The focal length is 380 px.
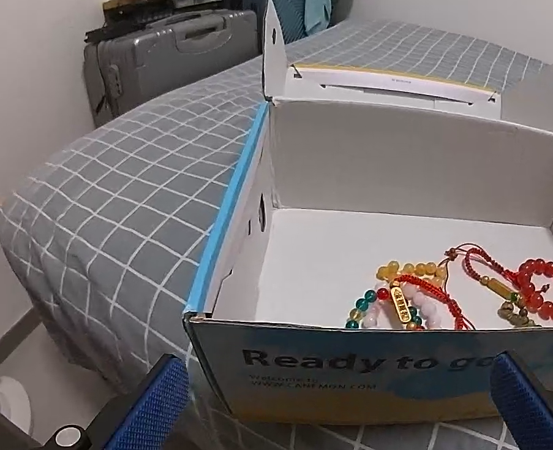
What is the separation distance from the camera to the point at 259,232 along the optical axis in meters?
0.305

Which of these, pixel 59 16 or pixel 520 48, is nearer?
pixel 59 16

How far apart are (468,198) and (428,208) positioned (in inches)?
1.74

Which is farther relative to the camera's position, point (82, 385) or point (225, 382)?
point (82, 385)

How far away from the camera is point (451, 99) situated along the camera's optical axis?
1.681 ft

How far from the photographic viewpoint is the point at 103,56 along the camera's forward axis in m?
0.758

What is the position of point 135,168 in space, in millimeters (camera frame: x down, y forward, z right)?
(-74, 463, -184)

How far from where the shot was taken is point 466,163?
0.329m

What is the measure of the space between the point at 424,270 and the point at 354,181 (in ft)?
0.362

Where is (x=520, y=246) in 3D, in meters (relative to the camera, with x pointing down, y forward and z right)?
(0.019, 0.335, 0.254)

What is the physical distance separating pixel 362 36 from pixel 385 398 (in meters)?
1.172

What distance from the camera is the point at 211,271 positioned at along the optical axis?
17.1 cm

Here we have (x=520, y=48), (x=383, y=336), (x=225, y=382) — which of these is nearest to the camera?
(x=383, y=336)

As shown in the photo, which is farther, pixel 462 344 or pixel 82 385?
pixel 82 385

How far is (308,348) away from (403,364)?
0.150 ft

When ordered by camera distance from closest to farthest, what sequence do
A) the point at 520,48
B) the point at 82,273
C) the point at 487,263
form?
1. the point at 487,263
2. the point at 82,273
3. the point at 520,48

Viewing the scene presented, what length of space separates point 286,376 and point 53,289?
12.98 inches

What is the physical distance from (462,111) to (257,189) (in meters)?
0.401

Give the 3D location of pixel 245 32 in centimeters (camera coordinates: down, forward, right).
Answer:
(-53.9, 96.3, -10.5)

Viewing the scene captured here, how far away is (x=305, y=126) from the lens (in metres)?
0.330

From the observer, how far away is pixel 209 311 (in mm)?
165

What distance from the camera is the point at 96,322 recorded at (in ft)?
1.105

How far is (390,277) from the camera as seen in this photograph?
30.1 cm
